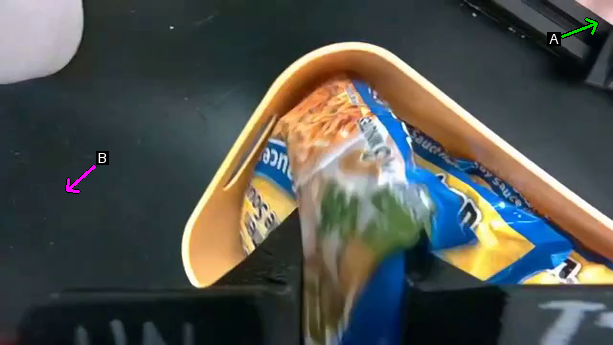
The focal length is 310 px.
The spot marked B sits 249mm from the camera.
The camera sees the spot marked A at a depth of 161mm.
